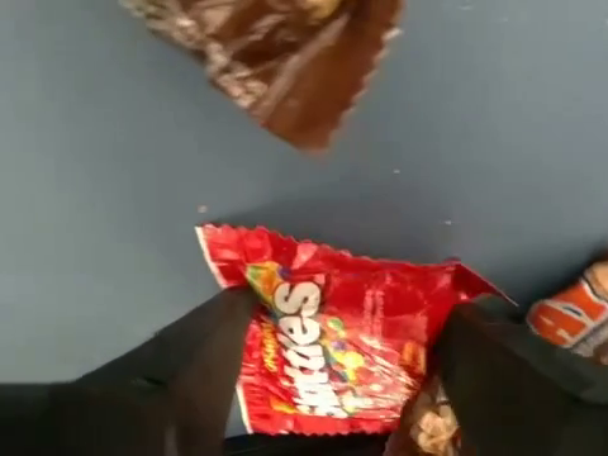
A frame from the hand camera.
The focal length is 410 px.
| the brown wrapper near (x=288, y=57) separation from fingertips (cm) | 6.3 |
